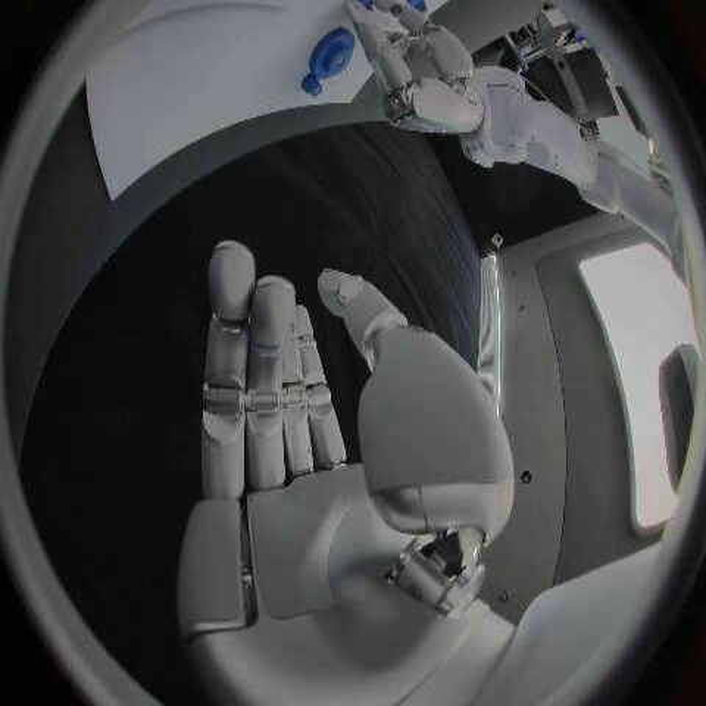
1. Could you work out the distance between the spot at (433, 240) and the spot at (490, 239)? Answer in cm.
188.3 cm
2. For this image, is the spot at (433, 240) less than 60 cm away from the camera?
no
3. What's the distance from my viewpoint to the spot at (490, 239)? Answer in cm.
235.2 cm
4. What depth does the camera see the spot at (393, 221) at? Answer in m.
1.045 m
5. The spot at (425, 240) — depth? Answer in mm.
1302 mm
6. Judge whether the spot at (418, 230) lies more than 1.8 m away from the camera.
no
